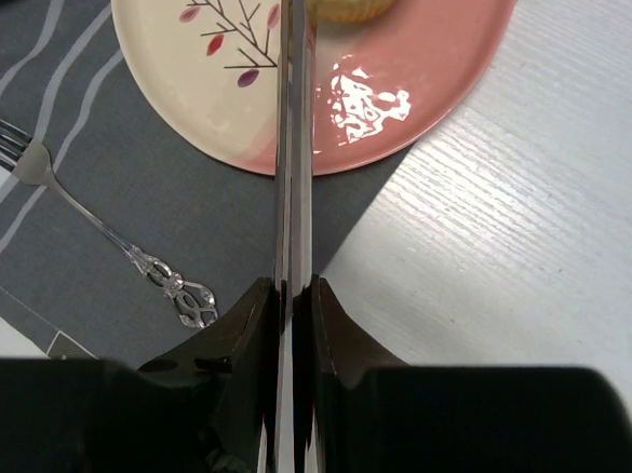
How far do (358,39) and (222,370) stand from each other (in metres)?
0.193

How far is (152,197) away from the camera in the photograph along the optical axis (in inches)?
9.42

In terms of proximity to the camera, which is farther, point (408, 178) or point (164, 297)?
point (164, 297)

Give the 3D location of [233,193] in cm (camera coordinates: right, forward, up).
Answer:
(-4.5, 23.3, 2.3)

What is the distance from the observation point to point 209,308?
237 mm

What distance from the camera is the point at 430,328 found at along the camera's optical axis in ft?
0.728

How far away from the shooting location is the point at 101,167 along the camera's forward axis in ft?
0.798

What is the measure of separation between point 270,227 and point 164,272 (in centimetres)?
6.8

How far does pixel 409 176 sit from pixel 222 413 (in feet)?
0.584

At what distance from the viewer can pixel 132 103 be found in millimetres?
238

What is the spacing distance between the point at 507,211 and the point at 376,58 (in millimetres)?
101

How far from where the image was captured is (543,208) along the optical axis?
21.1 cm

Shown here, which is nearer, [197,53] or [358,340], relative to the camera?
[358,340]

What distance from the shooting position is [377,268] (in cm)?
22.5

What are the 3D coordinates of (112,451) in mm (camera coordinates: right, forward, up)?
(-18, 37, -19)

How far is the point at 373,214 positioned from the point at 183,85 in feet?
0.410

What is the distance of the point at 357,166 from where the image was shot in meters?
0.214

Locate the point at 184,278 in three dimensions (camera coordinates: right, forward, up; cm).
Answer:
(-7.5, 23.9, -2.4)

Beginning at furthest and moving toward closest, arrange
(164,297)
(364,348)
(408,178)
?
(164,297), (408,178), (364,348)

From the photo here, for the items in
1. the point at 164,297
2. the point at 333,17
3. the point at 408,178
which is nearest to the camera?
the point at 333,17

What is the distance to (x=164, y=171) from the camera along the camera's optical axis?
0.780 feet

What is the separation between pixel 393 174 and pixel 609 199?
0.345 feet

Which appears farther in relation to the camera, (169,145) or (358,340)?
(169,145)
